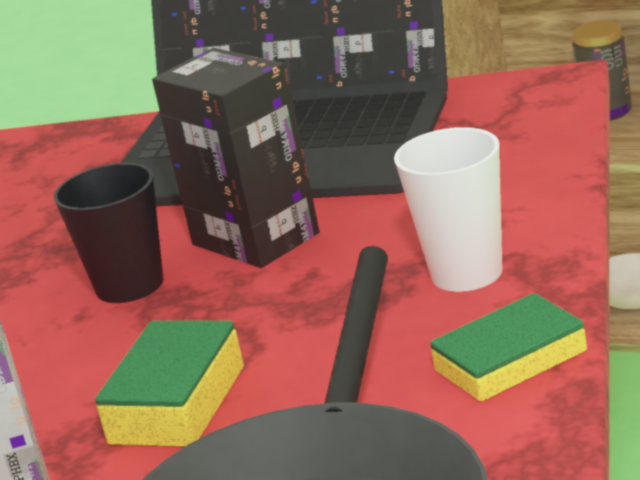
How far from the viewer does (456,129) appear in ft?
4.609

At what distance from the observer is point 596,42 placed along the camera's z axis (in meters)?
2.749

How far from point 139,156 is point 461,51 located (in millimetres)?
1110

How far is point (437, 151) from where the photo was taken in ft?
4.632

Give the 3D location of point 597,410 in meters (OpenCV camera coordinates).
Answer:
(0.189, 0.116, 1.219)

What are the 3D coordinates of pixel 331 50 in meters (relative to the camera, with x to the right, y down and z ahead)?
(0.011, -0.187, 1.760)

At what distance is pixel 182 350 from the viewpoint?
1.314m

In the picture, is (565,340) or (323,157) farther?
(323,157)

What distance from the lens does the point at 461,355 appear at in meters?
1.265

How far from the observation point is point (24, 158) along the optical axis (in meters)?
1.801

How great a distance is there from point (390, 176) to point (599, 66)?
11.31 inches

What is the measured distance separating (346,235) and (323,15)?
32.3cm

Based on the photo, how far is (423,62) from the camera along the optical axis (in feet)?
5.687

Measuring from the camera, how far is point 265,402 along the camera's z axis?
1307mm

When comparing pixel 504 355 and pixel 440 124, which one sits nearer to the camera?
pixel 504 355

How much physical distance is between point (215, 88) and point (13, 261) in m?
0.283

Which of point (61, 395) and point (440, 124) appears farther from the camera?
point (440, 124)
